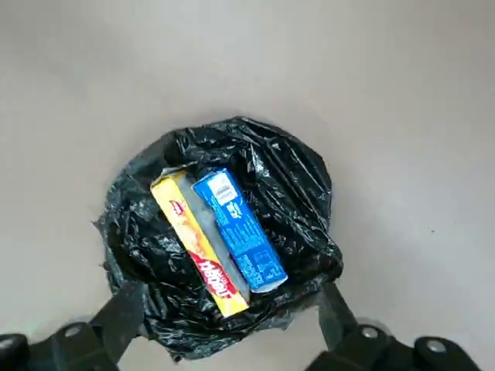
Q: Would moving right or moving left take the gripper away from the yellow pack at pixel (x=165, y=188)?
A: Right.
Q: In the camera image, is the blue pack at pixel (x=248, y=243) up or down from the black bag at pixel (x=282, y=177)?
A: Down.
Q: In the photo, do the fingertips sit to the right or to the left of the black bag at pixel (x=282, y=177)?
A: Left.
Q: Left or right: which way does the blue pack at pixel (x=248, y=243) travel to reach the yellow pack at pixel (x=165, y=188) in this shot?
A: Left.
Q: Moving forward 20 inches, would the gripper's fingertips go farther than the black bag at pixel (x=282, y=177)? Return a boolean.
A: True
